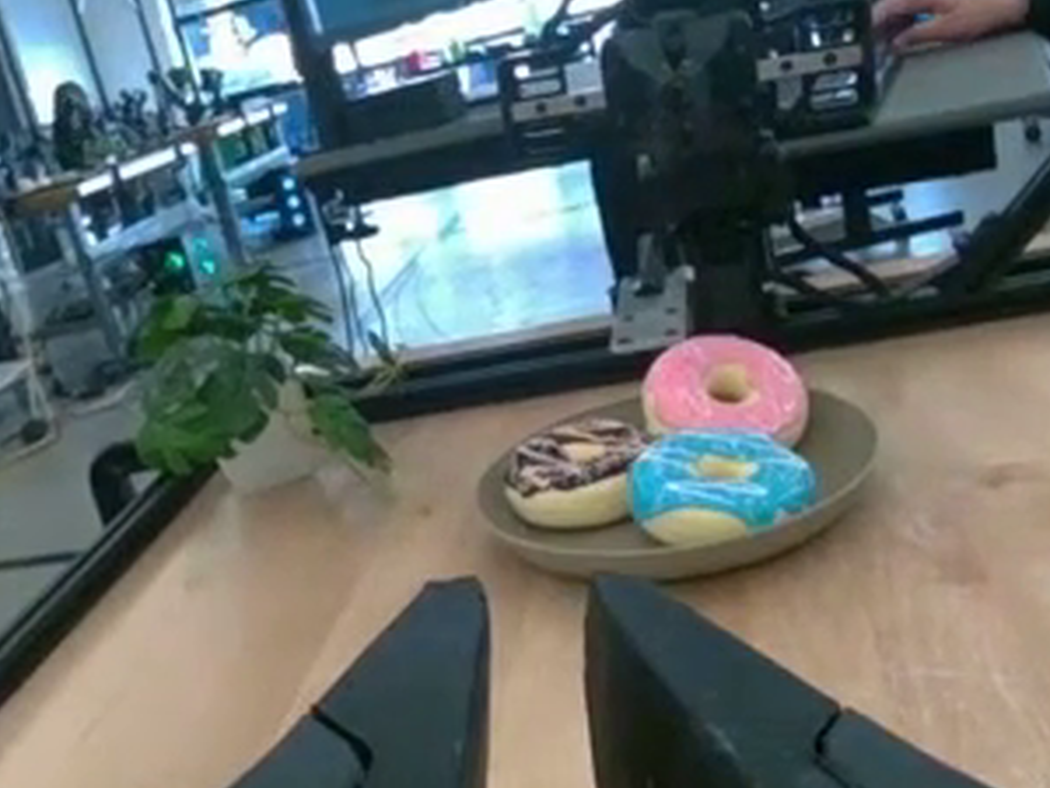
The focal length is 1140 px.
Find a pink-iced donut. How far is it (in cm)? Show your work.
Position in the image: (726, 386)
Opposite edges: (645, 381), (805, 394)
Apparent size = √((805 - 645)² + (394 - 381)²) = 161 px
Actual size ≈ 7.9 cm
Depth = focal length · actual size / apparent size = 1140 · 7.9 / 161 = 55.9 cm
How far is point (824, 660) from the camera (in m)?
0.416
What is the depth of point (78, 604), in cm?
62.5
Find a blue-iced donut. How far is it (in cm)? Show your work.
Position in the image: (715, 481)
Opposite edges: (631, 488), (813, 488)
Apparent size = 813 - 631 = 182 px
Actual size ≈ 8.0 cm
Depth = focal length · actual size / apparent size = 1140 · 8.0 / 182 = 50.1 cm
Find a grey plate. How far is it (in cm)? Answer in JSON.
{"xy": [614, 548], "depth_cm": 52.1}
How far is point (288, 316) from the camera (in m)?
0.733
